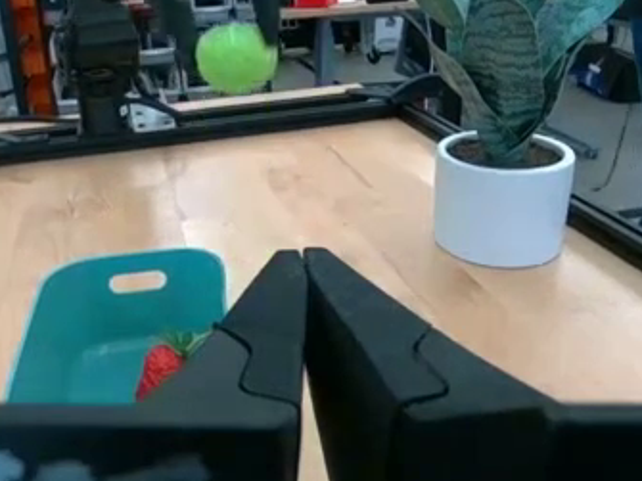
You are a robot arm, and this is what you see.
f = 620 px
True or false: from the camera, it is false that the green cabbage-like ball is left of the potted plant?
False
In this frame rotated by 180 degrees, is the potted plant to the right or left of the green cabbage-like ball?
Left
